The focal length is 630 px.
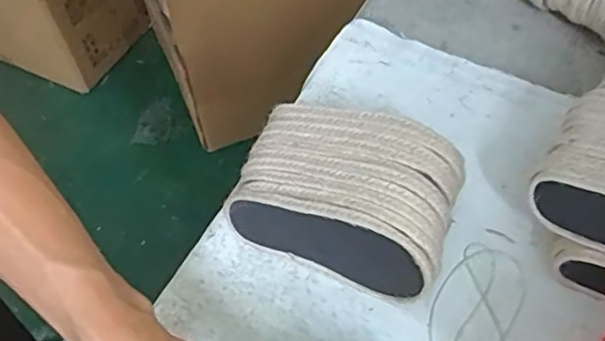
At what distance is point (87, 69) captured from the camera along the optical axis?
1454 millimetres

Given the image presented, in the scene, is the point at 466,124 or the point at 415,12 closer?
the point at 466,124

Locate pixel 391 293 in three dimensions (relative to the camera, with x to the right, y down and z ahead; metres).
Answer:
(0.068, 0.094, 0.475)

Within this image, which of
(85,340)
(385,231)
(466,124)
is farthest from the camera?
(466,124)

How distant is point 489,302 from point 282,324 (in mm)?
159

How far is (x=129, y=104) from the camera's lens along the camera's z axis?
148.3cm

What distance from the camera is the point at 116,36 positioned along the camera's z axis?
4.824 ft

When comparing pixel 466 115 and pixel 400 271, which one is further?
pixel 466 115

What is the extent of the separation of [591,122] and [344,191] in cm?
18.3

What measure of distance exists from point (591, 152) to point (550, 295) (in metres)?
0.115

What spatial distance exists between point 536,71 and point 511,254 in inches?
7.85

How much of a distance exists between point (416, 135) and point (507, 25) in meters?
0.236

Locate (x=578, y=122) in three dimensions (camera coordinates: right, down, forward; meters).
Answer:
(0.200, -0.034, 0.456)

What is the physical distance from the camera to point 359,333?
0.470 metres

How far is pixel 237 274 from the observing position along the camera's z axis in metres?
0.504

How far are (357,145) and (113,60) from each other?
1.151m

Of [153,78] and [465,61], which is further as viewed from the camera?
[153,78]

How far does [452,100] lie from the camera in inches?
23.31

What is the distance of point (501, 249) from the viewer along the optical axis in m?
0.500

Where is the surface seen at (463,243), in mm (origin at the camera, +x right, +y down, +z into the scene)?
(131, 59, 507)

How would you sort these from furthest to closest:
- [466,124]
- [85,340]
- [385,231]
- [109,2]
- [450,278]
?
[109,2], [466,124], [450,278], [385,231], [85,340]

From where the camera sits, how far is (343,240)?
18.26 inches

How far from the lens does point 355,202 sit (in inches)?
18.07
